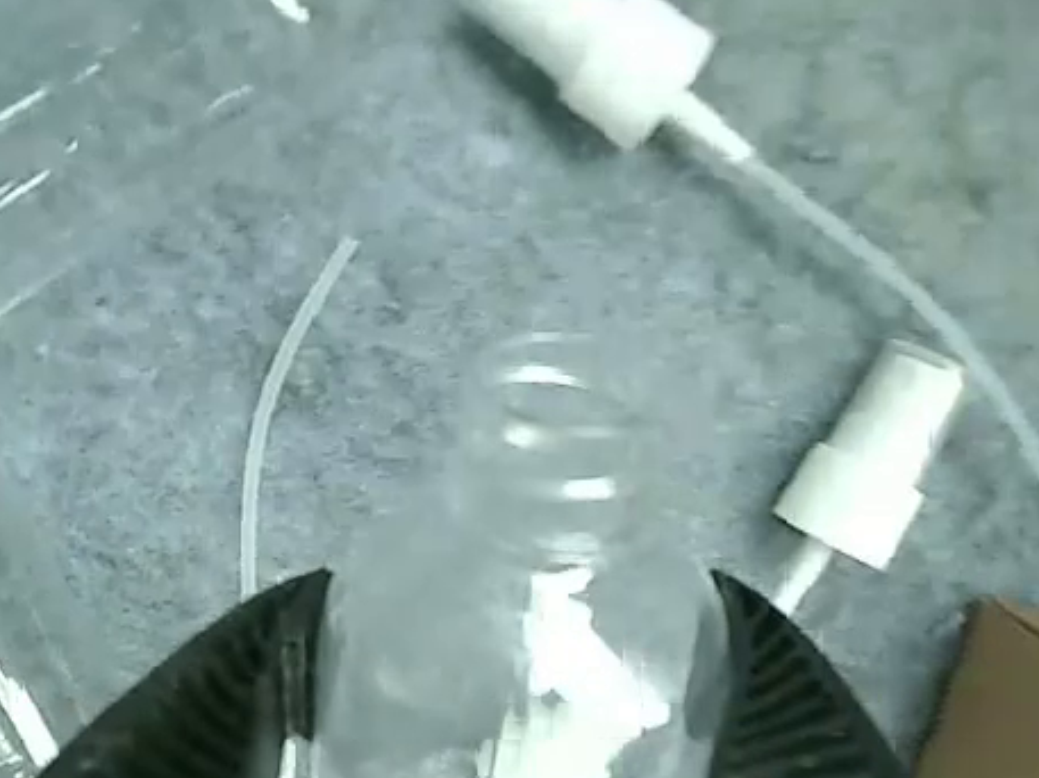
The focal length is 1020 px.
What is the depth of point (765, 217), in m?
0.201
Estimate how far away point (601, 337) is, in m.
0.205
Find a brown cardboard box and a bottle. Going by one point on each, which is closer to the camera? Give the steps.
Brown cardboard box: at (1037, 758), depth: about 19.6 cm
Bottle: at (521, 667), depth: about 10.1 cm
Depths: 10.1 < 19.6
Closer: bottle
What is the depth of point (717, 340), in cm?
20.6
